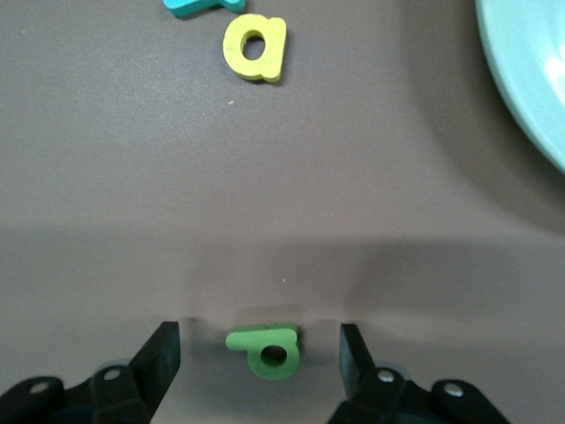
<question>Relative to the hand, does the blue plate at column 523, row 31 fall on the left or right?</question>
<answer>right</answer>
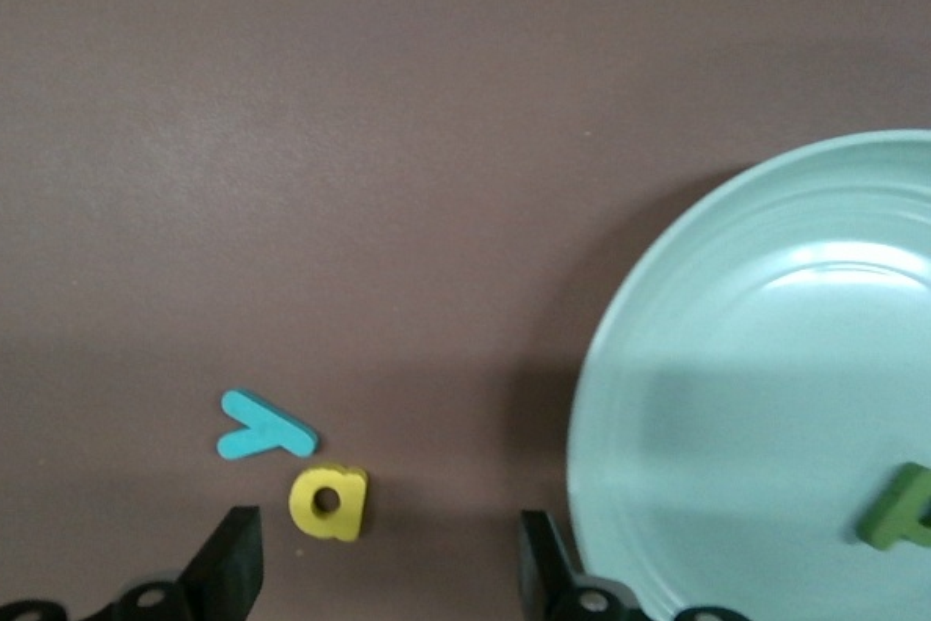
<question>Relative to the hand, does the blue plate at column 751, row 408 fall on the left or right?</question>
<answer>right</answer>
